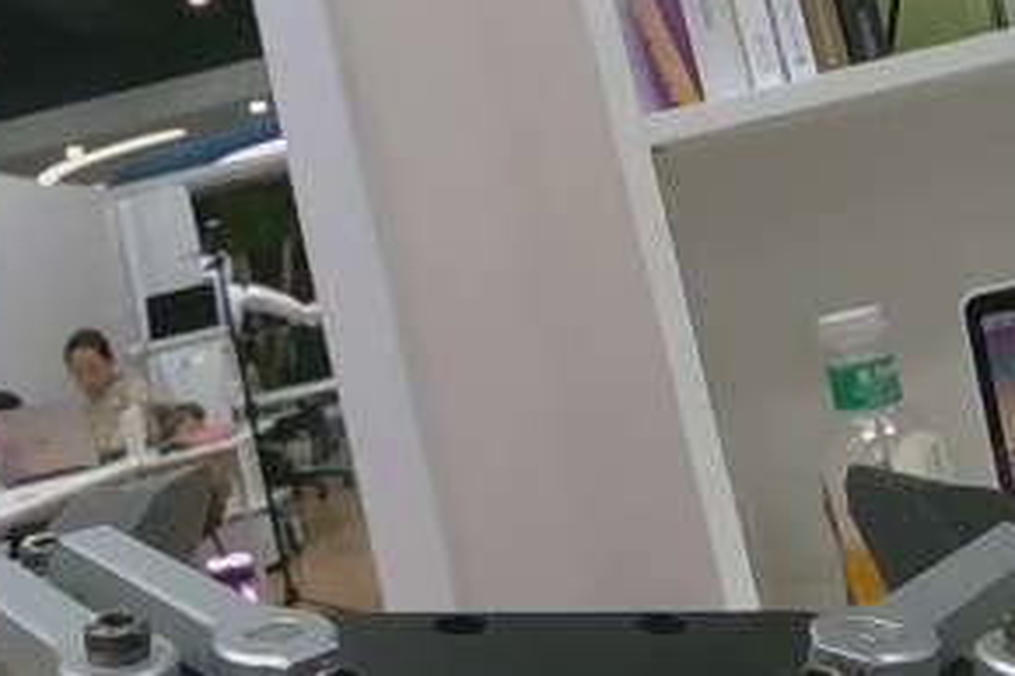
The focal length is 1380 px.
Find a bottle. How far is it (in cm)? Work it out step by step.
Pixel: (880, 436)
Edge pixels: (829, 456), (944, 452)
Apparent size = √((944 - 829)² + (456 - 452)²) = 115 px
True size ≈ 6.6 cm
Depth = focal length × true size / apparent size = 1380 × 6.6 / 115 = 79.2 cm
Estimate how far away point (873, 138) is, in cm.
103.5
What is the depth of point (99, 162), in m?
6.724
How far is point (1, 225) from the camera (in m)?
6.490
